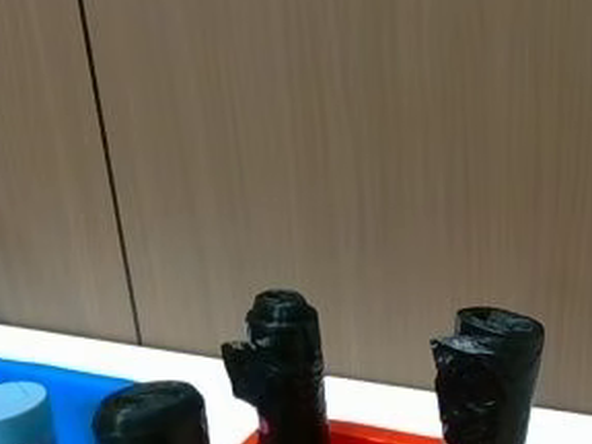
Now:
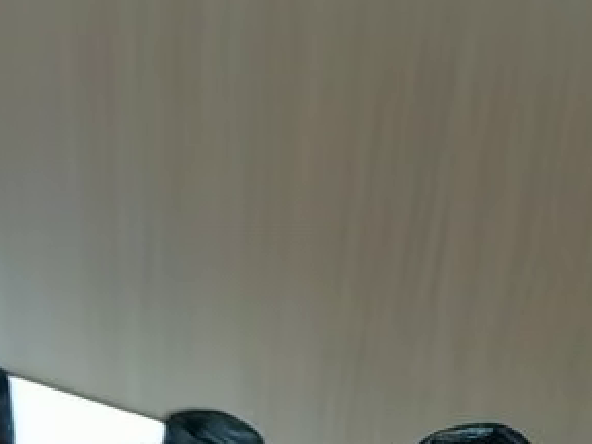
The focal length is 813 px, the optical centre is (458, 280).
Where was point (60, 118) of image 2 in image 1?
[278, 126]
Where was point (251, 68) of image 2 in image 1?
[444, 53]
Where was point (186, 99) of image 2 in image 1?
[388, 90]
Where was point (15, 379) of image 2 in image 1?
hidden
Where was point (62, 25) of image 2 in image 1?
[276, 46]
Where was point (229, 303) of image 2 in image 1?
[437, 266]
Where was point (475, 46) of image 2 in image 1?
out of view
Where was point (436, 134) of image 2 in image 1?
out of view
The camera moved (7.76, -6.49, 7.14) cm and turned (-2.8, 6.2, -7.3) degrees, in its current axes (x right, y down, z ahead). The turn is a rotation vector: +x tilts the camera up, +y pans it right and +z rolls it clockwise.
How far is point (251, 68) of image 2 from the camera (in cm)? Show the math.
Match in image 1: (444, 53)
Lens distortion: small
Without the rotation = (444, 53) rotated by (2.8, -6.2, 7.3) degrees = (387, 3)
Disparity in x = 387 - 251 = 136 px
Pixels from centre = 387 - 458 = -71 px
Depth = (focal length × move right - pixels from centre × move ahead) / disparity = (813 × 7.76 - (-71) × 7.14) / 136 = (6308.88 - (-506.94)) / 136 = 6815.82 / 136 = 50.1 cm
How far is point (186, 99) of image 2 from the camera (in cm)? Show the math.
Match in image 1: (388, 90)
Lens distortion: small
Without the rotation = (388, 90) rotated by (2.8, -6.2, 7.3) degrees = (325, 31)
Disparity in x = 325 - 186 = 139 px
Pixels from centre = 325 - 458 = -133 px
Depth = (focal length × move right - pixels from centre × move ahead) / disparity = (813 × 7.76 - (-133) × 7.14) / 139 = (6308.88 - (-949.62)) / 139 = 7258.5 / 139 = 52.2 cm
